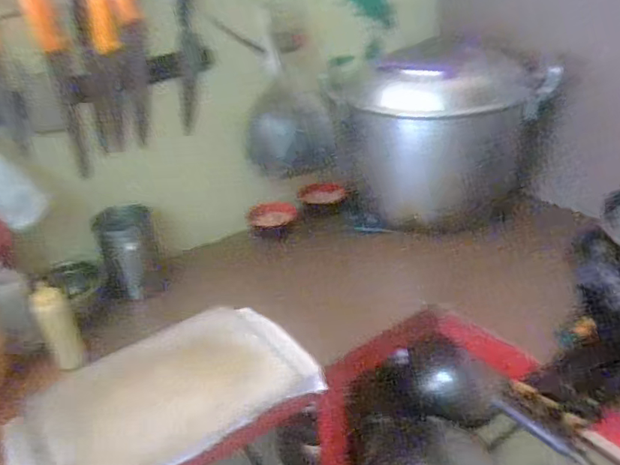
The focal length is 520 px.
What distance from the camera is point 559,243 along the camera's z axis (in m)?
0.929

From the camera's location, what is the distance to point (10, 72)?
2.727 feet

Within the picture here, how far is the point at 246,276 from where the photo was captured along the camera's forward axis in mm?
1227

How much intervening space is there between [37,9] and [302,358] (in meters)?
0.709

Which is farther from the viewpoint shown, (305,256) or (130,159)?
(305,256)

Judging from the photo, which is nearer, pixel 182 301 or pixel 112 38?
pixel 112 38

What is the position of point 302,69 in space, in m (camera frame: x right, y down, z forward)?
(-0.018, -0.358, 1.163)

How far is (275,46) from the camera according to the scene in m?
1.103

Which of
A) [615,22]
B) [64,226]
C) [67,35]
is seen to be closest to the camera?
[67,35]

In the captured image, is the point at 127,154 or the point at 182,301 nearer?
the point at 127,154

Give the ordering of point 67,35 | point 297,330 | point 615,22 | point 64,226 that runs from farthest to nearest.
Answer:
1. point 297,330
2. point 615,22
3. point 64,226
4. point 67,35

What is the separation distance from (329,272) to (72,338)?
638 mm

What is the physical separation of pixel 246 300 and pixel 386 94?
55.9 cm

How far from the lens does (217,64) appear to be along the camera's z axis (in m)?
1.051

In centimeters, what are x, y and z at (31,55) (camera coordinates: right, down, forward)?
(-45.8, -29.2, 84.4)

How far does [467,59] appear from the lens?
3.696 ft

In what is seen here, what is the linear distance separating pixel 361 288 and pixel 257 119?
0.530m

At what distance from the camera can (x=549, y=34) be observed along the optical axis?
3.916 ft

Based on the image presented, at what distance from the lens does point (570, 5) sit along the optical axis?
113.5 centimetres

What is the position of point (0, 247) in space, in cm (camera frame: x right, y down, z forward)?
(-53.4, 2.5, 87.1)

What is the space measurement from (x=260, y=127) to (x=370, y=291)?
532 millimetres

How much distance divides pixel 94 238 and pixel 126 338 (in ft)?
0.677

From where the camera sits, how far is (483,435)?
1402 mm
